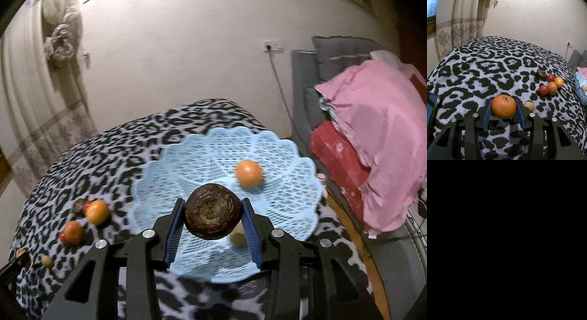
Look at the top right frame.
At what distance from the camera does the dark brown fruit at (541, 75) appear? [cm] About 23.3 cm.
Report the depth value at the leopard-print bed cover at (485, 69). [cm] About 22.5 cm.
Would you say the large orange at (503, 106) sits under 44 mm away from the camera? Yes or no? No.
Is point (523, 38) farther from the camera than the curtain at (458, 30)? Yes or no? Yes.
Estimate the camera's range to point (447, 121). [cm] About 9.5 cm.
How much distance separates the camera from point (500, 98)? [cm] About 10.6 cm.
